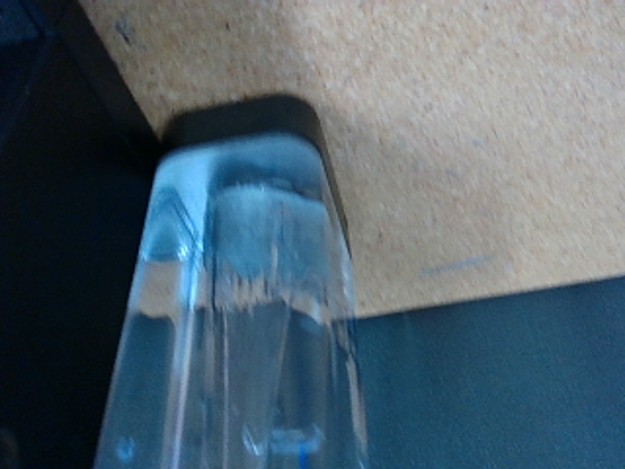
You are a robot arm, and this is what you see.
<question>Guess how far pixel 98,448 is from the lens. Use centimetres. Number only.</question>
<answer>19.2</answer>
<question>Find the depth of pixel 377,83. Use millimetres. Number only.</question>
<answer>277</answer>
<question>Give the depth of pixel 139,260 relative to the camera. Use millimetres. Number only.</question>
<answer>241</answer>
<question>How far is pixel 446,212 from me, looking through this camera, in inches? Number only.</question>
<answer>13.8</answer>
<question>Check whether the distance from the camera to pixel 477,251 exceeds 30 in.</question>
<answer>No</answer>
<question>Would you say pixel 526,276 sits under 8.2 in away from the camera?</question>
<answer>No</answer>
